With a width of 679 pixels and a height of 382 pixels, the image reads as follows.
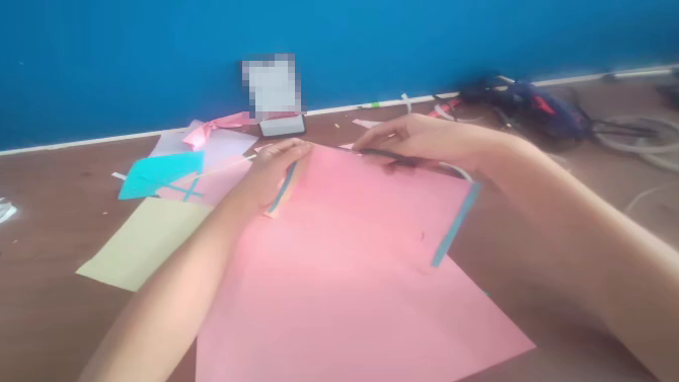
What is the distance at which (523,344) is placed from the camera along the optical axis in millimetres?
325

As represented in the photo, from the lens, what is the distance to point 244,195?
0.38m

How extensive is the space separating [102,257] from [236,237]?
0.582 feet

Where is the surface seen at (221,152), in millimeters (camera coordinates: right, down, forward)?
(-197, -84, 499)

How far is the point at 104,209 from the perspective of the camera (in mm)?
429

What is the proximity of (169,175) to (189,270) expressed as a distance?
0.23 meters

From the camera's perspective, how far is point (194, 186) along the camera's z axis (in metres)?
0.45

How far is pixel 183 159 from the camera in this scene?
19.34 inches

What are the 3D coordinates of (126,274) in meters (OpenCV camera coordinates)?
(-0.251, 0.132, 0.357)

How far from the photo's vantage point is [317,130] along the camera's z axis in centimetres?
52.0

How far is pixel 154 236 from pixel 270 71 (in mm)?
368

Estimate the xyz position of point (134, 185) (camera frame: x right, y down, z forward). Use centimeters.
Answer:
(-31.8, -1.0, 45.3)

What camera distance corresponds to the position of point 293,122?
500 mm

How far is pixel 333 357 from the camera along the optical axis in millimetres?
310

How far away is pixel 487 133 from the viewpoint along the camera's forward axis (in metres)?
0.30

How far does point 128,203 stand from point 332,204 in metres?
0.30

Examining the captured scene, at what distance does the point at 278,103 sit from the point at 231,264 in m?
0.33

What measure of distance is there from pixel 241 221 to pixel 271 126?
0.734ft
